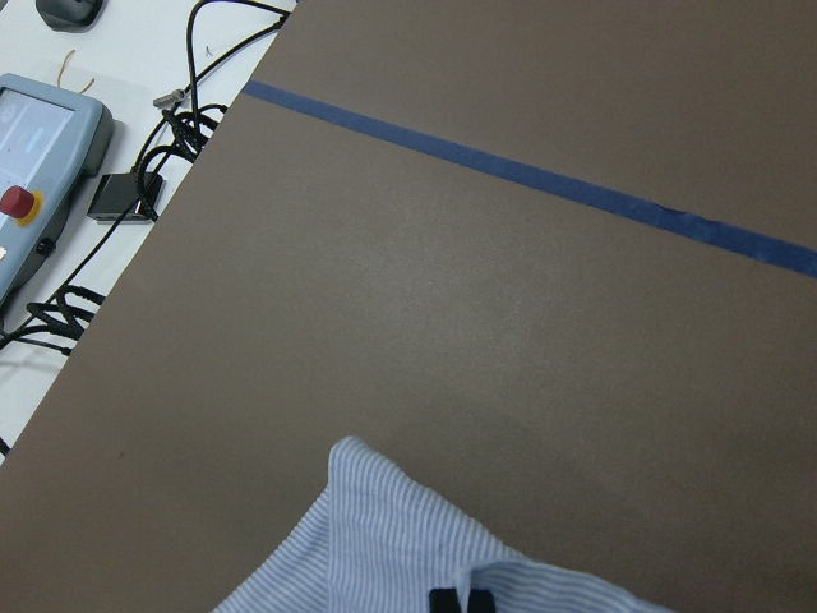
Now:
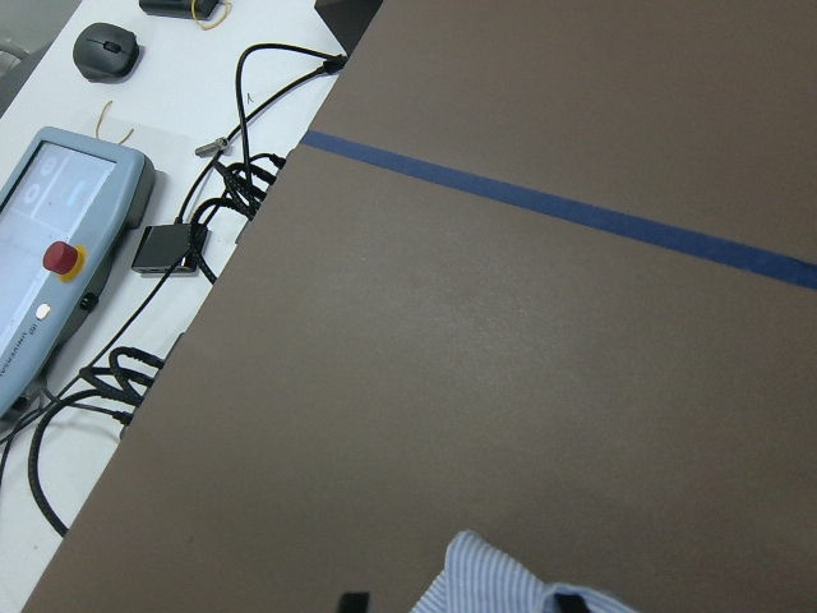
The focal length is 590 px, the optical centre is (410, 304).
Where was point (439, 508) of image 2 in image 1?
[341, 424]
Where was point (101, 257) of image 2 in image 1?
[58, 203]
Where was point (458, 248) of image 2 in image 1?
[376, 193]
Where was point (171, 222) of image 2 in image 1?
[127, 171]
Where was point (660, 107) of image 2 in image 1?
[563, 66]
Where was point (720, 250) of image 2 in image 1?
[599, 197]
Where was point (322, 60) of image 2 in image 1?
[278, 16]
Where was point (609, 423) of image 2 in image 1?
[490, 348]
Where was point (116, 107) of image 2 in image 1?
[78, 57]
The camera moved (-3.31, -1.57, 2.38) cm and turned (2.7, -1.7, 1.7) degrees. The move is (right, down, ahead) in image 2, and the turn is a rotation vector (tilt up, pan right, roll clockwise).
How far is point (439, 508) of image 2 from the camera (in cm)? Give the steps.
In image 1: (341, 424)
Lens distortion: small
With the camera's turn undone = (341, 424) rotated by (-2.7, 1.7, -1.7) degrees = (362, 455)
Shift in x = 362 − 439 = -77 px
Pixels from centre = 362 − 410 = -48 px
Depth = (focal length × move right − pixels from centre × move ahead) ÷ shift = (590 × (-3.31) − (-48) × 2.38) ÷ (-77) = (-1952.9 − (-114.24)) ÷ (-77) = -1838.66 ÷ (-77) = 23.9 cm
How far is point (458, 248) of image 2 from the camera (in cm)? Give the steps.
In image 1: (376, 193)
Lens distortion: small
With the camera's turn undone = (376, 193) rotated by (-2.7, 1.7, -1.7) degrees = (391, 222)
Shift in x = 391 − 458 = -67 px
Pixels from centre = 391 − 410 = -19 px
Depth = (focal length × move right − pixels from centre × move ahead) ÷ shift = (590 × (-3.31) − (-19) × 2.38) ÷ (-67) = (-1952.9 − (-45.22)) ÷ (-67) = -1907.68 ÷ (-67) = 28.5 cm
